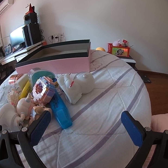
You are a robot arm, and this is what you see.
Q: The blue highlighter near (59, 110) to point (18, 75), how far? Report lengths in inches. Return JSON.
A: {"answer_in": 7.3}
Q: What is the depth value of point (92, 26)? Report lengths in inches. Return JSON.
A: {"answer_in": 43.8}
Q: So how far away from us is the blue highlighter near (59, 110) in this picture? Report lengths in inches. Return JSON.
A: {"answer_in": 4.9}
